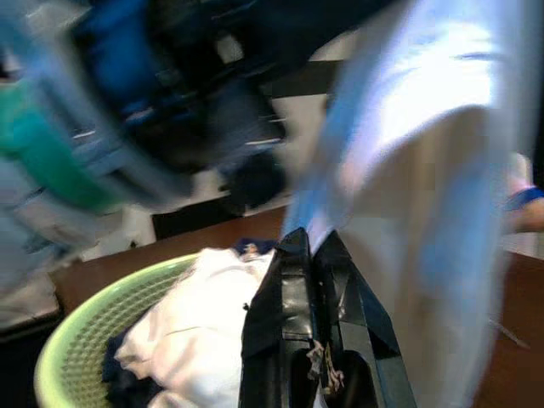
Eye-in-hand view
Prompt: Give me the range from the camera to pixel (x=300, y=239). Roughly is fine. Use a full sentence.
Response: From the viewpoint of this photo, pixel (x=300, y=239) is 9 centimetres away.

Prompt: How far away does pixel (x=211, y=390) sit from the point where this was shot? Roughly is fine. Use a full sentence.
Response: The camera sees pixel (x=211, y=390) at a depth of 24 centimetres.

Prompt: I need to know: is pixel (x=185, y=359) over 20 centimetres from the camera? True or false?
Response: true

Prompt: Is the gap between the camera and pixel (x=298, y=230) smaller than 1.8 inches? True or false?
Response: false

